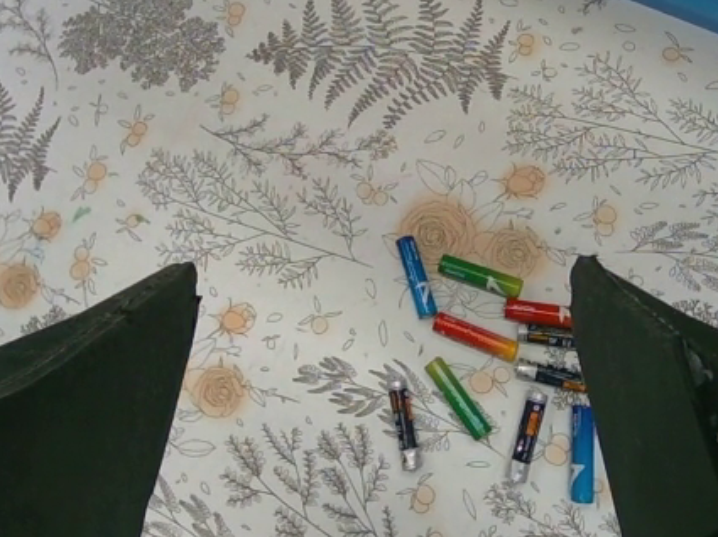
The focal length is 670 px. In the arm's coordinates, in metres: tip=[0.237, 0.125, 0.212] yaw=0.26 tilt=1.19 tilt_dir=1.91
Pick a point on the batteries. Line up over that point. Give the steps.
Batteries: at (473, 335)
Going straight down, the gripper lands at: (463, 349)
Gap right in the image ≈ 0.007 m
Gap up in the image ≈ 0.006 m
Image right, in the arm's axes = (cos(yaw), sin(yaw)) = (cos(0.26), sin(0.26)) = (0.966, 0.257)
Image up, in the arm's axes = (-sin(yaw), cos(yaw)) = (-0.257, 0.966)
Move = gap right · image right + gap up · image up = 0.007 · (0.966, 0.257) + 0.006 · (-0.257, 0.966) = (0.005, 0.008) m
Target = tip + move = (0.237, 0.125) + (0.005, 0.008) = (0.242, 0.133) m
Distance to move = √(0.005² + 0.008²) = 0.009 m
Lined up before the move (within 0.02 m)? 0.009 < 0.02, so yes
